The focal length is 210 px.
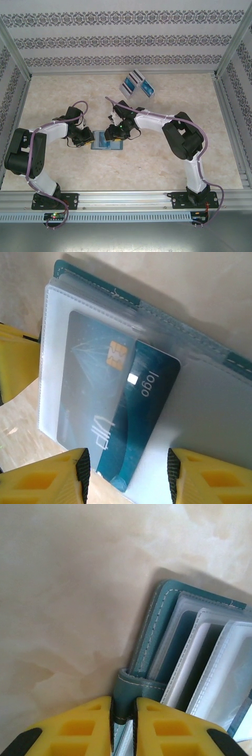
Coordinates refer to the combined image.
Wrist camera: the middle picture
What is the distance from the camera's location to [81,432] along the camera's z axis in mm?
116

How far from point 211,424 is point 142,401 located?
2.9cm

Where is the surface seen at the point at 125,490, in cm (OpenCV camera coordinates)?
(0.0, 6.3, 11.4)

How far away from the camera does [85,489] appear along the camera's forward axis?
8.7cm

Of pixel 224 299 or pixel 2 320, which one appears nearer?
pixel 224 299

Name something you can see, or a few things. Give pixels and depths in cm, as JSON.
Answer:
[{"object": "dark teal credit card", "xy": [133, 410], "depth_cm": 9.2}]

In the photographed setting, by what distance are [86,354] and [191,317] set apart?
0.158 feet

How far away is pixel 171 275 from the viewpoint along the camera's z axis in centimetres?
8.1

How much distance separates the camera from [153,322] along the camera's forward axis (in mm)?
83

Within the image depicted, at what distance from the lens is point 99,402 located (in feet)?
0.331

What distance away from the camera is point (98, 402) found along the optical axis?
3.98 inches

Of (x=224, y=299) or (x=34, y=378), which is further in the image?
(x=34, y=378)

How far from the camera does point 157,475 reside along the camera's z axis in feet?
0.325

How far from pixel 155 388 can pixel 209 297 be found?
3.9 cm

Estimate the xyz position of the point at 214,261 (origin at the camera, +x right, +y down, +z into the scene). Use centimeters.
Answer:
(3.1, -4.0, 7.1)

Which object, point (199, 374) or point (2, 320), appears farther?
point (2, 320)

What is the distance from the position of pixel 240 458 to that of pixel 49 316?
0.102 metres

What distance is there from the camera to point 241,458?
7.5 centimetres
